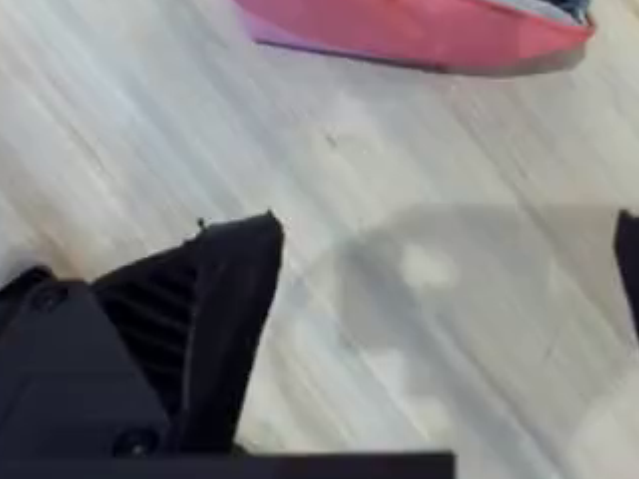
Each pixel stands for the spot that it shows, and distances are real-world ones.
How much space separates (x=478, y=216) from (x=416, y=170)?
0.051m

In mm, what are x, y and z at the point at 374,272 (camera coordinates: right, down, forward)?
(37, 22, 489)

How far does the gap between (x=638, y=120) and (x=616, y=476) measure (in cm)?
24.1

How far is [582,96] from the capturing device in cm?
45.9

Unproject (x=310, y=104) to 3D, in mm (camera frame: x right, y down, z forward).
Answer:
(-5, -89, 483)

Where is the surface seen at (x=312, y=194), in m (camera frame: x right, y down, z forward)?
(-0.004, -0.030, 0.489)

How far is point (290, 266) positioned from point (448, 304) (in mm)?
107

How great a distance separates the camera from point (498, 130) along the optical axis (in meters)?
0.468

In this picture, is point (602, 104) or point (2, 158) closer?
point (602, 104)

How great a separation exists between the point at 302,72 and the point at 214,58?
0.189 ft

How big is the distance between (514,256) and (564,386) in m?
0.094

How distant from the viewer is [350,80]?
0.478m

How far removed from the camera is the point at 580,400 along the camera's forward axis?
480 mm

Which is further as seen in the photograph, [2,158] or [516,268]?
[2,158]

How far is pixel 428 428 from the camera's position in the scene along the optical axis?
1.625ft

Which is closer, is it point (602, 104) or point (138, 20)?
point (602, 104)

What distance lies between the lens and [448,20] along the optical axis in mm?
396

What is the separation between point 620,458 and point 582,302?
110 mm

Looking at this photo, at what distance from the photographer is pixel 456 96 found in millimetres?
470

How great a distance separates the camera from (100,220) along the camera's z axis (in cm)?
50.9

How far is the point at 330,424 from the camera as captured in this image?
503mm
